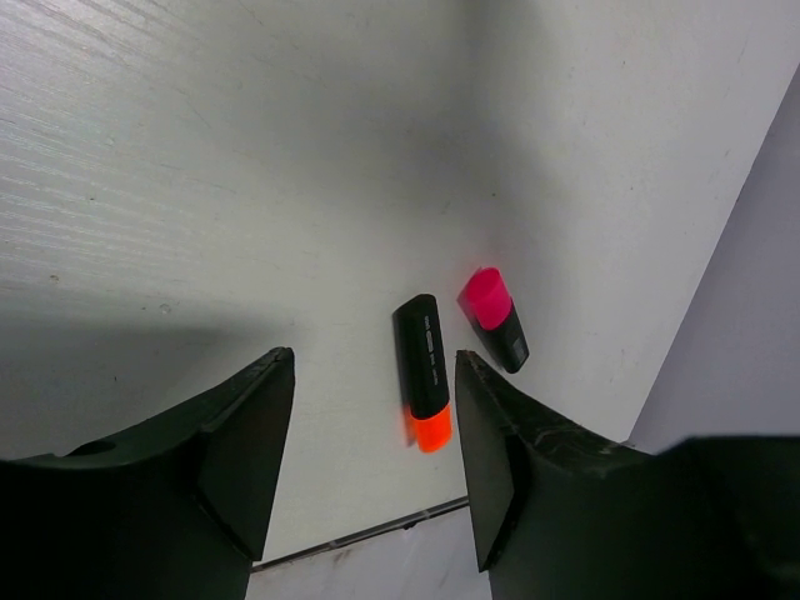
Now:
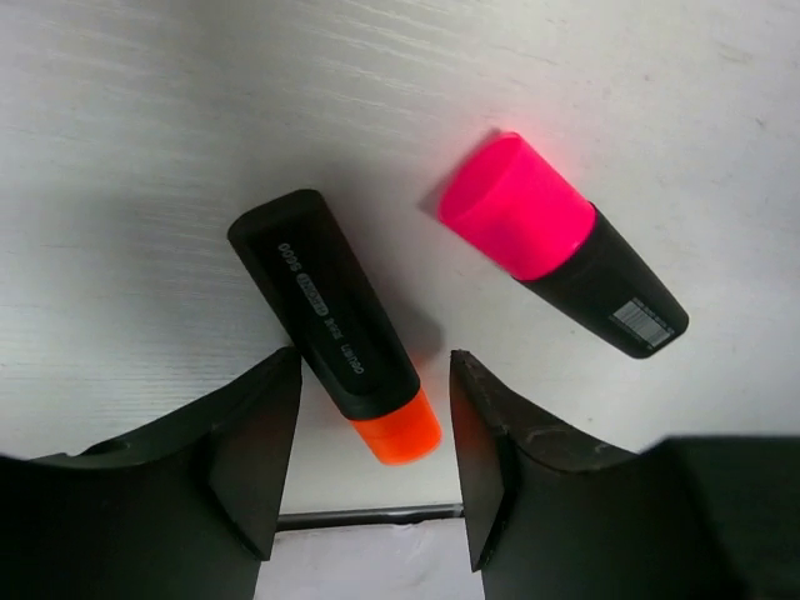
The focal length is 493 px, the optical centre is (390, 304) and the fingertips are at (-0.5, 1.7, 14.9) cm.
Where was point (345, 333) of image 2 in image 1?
[435, 361]
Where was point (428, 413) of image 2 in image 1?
[449, 415]
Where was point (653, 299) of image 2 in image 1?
[522, 338]
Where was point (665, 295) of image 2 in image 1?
[524, 337]
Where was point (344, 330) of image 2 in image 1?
[435, 360]
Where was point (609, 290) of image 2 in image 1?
[513, 333]
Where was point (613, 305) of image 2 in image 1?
[513, 340]
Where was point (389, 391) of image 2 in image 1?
[439, 398]
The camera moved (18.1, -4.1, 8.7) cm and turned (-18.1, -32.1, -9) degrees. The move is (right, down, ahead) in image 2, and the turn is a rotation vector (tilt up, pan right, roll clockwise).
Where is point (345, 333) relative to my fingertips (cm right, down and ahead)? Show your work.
Same point in image 1: (435, 361)
Lens distortion: small
With the camera's turn undone = (435, 361) rotated by (18.1, 32.1, 9) degrees = (771, 229)
Parallax in x = 771 − 345 = 426 px
Pixels from centre = 771 − 390 = 381 px
Depth = (focal length × move right − pixels from centre × move ahead) ÷ parallax = (493 × 18.1 − 381 × 8.7) ÷ 426 = (8923.3 − 3314.7) ÷ 426 = 5608.6 ÷ 426 = 13.2 cm
Right of the camera = (x − centre x) × depth ÷ focal length = (345 − 390) × 13.2 ÷ 493 = -1.2 cm
Down from the camera = (y − centre y) × depth ÷ focal length = (333 − 304) × 13.2 ÷ 493 = 0.8 cm
Offset = (right, down, depth) − fingertips = (-1.2, 0.8, 13.2) − (-0.5, 1.7, 14.9) = (-0.7, -0.9, -1.7) cm
If I closed now, would that point be between the fingertips? no
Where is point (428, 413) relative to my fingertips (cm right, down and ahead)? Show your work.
Same point in image 1: (449, 415)
Lens distortion: small
With the camera's turn undone = (449, 415) rotated by (18.1, 32.1, 9) degrees = (771, 297)
Parallax in x = 771 − 428 = 343 px
Pixels from centre = 771 − 390 = 381 px
Depth = (focal length × move right − pixels from centre × move ahead) ÷ parallax = (493 × 18.1 − 381 × 8.7) ÷ 343 = (8923.3 − 3314.7) ÷ 343 = 5608.6 ÷ 343 = 16.4 cm
Right of the camera = (x − centre x) × depth ÷ focal length = (428 − 390) × 16.4 ÷ 493 = 1.3 cm
Down from the camera = (y − centre y) × depth ÷ focal length = (413 − 304) × 16.4 ÷ 493 = 3.6 cm
Offset = (right, down, depth) − fingertips = (1.3, 3.6, 16.4) − (-0.5, 1.7, 14.9) = (1.8, 1.9, 1.5) cm
If I closed now, would that point be between the fingertips? no
